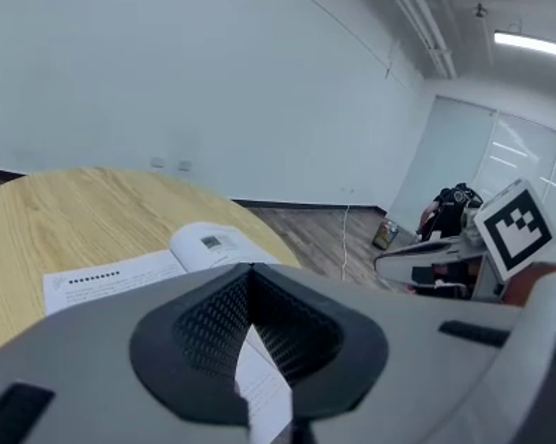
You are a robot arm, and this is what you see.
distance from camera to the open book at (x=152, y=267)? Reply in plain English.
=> Around 0.26 metres.
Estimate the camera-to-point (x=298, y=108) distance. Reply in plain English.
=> 1.83 metres, roughly.
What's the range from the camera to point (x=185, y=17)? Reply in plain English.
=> That's 0.89 metres.
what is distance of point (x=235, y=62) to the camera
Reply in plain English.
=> Around 1.27 metres.
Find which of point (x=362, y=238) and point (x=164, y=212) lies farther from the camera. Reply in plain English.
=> Point (x=362, y=238) lies farther out.
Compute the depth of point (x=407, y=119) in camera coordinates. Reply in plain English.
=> Looks like 3.13 metres.
